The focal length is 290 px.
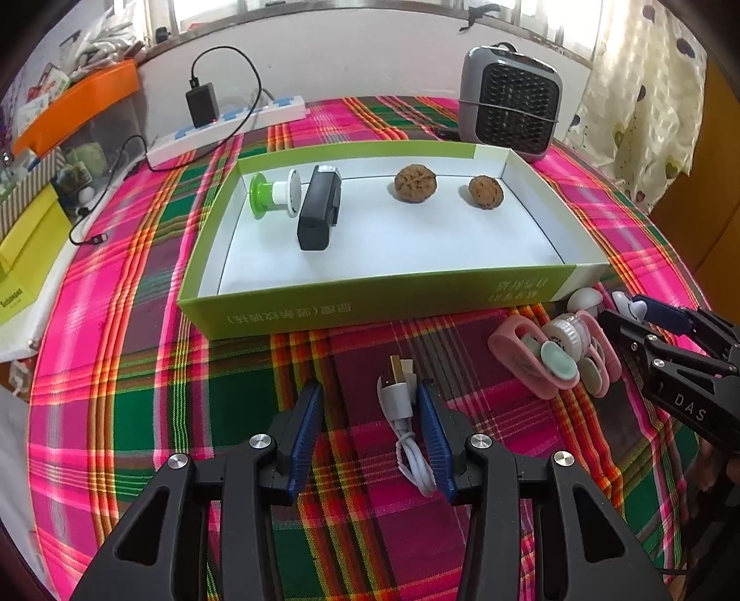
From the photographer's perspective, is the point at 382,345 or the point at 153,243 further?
the point at 153,243

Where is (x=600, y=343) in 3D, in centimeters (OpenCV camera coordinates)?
(13.3, 1.7, 12.5)

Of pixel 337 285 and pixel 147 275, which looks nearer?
pixel 337 285

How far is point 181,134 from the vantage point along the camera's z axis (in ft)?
0.965

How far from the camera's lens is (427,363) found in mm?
134

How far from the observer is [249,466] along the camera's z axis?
0.066m

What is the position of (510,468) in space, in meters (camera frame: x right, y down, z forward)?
(0.040, 0.043, 0.065)

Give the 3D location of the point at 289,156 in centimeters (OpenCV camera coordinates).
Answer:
(-6.3, -12.4, 19.3)

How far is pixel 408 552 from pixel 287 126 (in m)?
0.442

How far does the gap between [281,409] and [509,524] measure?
0.341 feet

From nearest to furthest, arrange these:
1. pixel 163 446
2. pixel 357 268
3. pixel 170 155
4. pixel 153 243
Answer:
pixel 163 446 < pixel 357 268 < pixel 153 243 < pixel 170 155

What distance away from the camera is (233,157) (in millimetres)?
266

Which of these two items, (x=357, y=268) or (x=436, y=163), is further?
(x=436, y=163)

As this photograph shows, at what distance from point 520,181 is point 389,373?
0.662 ft

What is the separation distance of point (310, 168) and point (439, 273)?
0.155 m

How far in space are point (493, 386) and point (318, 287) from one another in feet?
0.309

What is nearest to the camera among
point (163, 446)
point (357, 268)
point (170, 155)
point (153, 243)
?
point (163, 446)

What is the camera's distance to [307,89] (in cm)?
41.2

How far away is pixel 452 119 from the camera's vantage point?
1.145 ft

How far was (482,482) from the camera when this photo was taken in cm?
6.4

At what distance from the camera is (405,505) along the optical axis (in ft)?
0.321

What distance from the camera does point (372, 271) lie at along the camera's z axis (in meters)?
0.164

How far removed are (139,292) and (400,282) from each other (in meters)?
0.186
